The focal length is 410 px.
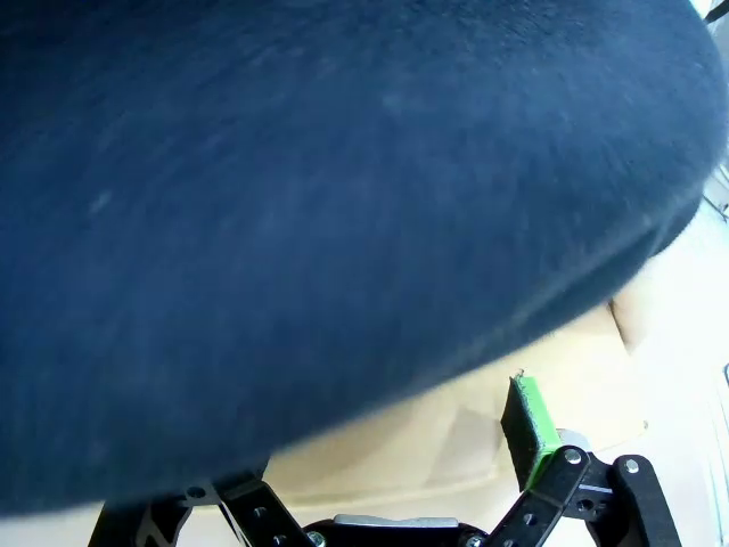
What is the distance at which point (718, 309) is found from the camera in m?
0.477

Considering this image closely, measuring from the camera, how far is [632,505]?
0.074 metres

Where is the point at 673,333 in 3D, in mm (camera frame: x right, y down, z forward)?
(420, 73, 448)

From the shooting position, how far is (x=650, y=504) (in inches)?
2.81

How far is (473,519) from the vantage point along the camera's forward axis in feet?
0.699

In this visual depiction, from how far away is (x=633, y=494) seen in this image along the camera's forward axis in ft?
0.249

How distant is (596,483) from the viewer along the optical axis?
8.6 cm

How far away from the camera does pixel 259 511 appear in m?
0.080

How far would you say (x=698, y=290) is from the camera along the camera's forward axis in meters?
0.492

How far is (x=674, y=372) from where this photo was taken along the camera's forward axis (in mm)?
414
